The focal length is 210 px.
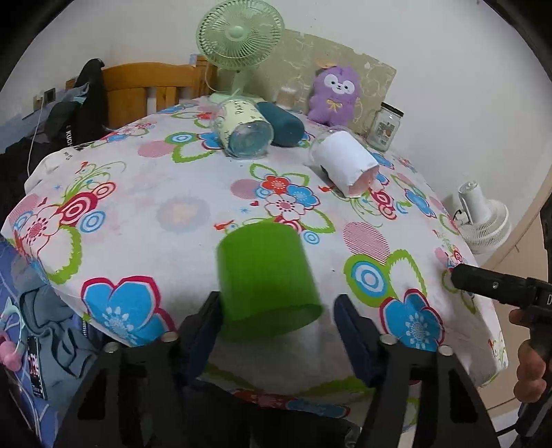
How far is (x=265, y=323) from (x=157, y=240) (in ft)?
0.344

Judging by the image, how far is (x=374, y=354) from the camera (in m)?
0.067

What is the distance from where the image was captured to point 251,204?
19.8 cm

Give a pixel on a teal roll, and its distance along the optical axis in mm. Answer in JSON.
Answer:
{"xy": [281, 122], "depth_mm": 285}

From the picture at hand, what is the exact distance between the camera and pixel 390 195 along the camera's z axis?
30.6cm

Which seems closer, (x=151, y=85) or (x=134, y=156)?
(x=134, y=156)

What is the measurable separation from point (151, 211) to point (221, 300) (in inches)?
4.49

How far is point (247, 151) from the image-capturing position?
25.5 cm

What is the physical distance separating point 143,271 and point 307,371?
0.402ft

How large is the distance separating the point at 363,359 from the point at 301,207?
6.50 inches

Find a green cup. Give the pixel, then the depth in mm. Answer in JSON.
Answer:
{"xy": [266, 279], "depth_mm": 94}

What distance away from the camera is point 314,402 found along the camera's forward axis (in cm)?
10.0

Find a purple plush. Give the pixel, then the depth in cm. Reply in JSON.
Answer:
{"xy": [333, 95], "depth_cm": 47.8}

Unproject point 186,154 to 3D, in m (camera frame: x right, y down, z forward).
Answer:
(-0.118, -0.111, 0.240)

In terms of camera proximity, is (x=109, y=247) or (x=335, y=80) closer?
(x=109, y=247)

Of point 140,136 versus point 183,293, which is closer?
point 183,293

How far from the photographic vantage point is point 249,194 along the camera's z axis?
20.8 centimetres

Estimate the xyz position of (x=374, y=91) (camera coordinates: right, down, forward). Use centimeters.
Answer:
(31.5, -48.6, 51.0)

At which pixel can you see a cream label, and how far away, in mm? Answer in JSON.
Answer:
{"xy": [238, 115], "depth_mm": 223}

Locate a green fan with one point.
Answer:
(240, 38)

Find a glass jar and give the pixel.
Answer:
[385, 126]

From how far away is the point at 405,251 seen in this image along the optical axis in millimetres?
213

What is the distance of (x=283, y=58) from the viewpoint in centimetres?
49.0
